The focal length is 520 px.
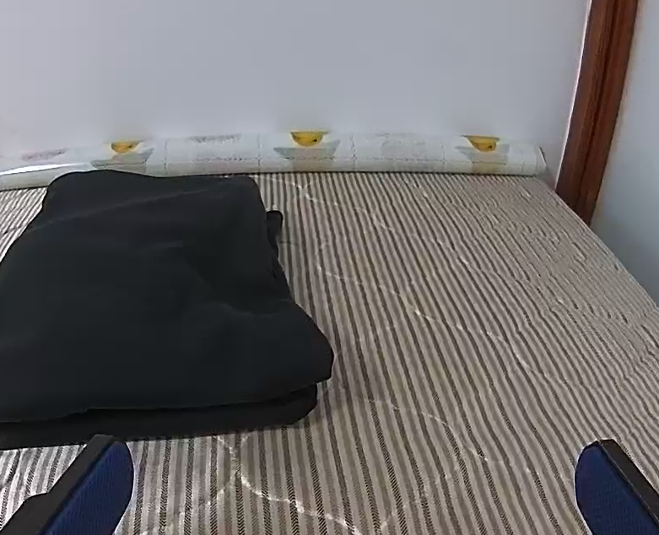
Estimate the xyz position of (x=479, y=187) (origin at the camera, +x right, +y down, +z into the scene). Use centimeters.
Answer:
(20.4, -11.0, 69.5)

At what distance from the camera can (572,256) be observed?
1.841 ft

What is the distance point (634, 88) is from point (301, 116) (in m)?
0.49

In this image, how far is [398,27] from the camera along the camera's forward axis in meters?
0.65

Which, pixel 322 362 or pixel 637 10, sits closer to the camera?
pixel 322 362

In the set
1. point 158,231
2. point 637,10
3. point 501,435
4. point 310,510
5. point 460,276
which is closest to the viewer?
point 310,510

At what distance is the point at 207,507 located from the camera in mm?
292

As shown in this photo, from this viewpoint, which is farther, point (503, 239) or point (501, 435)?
point (503, 239)

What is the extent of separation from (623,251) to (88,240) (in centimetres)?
70.9

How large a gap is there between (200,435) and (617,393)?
329 mm

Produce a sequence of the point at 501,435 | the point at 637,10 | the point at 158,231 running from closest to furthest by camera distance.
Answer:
the point at 501,435, the point at 158,231, the point at 637,10

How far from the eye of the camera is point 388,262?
0.53 metres

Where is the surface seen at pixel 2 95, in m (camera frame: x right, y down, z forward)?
(-0.464, -0.245, 0.613)

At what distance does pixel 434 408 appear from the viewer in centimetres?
36.9

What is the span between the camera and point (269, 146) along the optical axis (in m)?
0.68

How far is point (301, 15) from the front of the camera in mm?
630

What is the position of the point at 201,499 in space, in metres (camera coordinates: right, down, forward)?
(-0.081, 0.142, 0.296)

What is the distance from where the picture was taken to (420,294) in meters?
0.49

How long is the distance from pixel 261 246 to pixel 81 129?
412 mm

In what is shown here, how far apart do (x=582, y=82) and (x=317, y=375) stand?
25.81 inches

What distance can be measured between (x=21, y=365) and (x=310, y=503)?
0.21 m

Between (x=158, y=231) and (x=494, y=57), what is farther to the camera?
(x=494, y=57)

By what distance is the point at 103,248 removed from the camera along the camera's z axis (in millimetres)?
396
